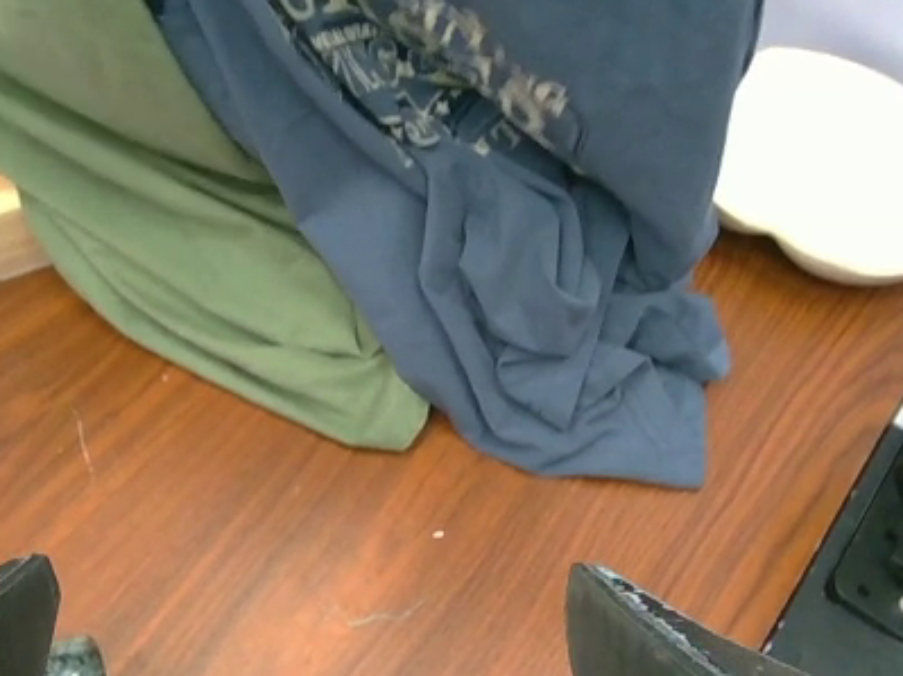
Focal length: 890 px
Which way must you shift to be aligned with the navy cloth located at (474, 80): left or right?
Right.
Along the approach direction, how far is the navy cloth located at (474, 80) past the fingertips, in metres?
0.307 m.
